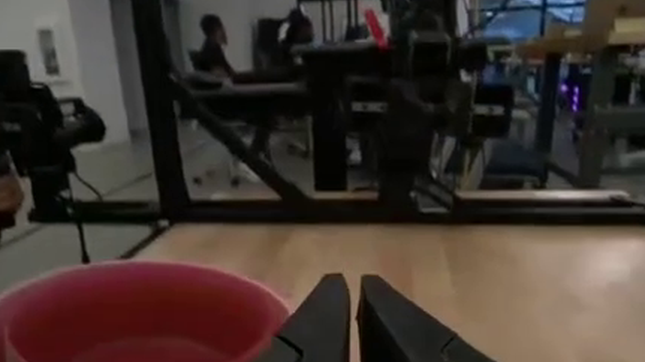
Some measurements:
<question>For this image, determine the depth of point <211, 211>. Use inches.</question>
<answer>31.1 in</answer>
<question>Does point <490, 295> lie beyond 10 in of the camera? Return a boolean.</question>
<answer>True</answer>
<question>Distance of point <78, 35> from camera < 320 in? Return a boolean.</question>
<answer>True</answer>
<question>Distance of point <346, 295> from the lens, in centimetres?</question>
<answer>9.5 cm</answer>
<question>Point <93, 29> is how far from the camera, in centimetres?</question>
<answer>500.4 cm</answer>
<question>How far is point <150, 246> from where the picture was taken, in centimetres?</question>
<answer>69.7 cm</answer>
